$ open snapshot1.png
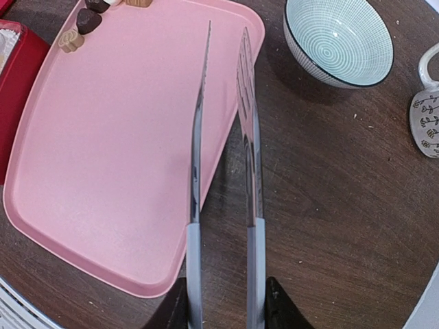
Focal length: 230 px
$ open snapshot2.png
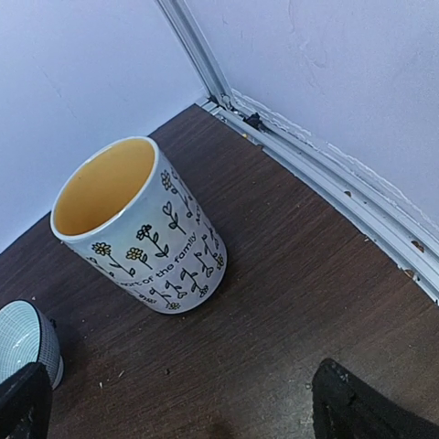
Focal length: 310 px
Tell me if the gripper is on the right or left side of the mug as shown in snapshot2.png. right
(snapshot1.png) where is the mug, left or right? right
